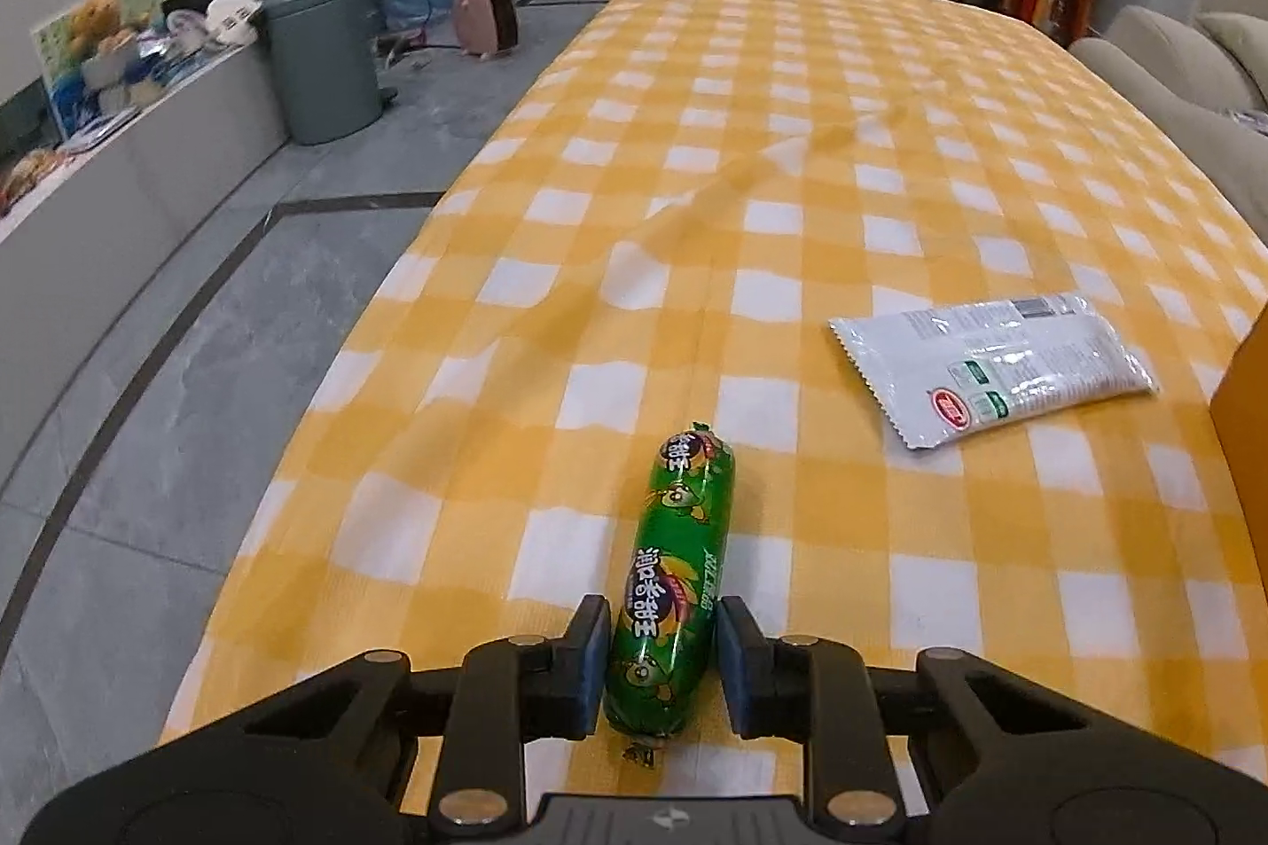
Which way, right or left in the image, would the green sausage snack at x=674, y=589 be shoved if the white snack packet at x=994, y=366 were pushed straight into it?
Left
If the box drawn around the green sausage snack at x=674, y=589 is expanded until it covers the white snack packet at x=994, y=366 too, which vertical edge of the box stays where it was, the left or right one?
Left
